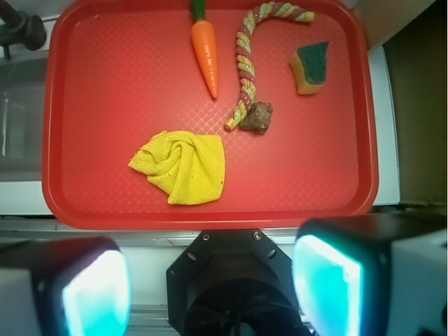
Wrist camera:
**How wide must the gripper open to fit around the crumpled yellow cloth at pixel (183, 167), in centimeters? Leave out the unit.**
11.0

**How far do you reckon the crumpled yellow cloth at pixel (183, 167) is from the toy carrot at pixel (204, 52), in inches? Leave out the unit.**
5.5

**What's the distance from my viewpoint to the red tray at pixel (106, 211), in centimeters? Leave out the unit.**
27.8

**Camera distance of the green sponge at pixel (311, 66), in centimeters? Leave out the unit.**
26.3

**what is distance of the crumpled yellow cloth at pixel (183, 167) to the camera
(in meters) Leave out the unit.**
0.262

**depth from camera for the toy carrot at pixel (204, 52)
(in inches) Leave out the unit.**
10.7

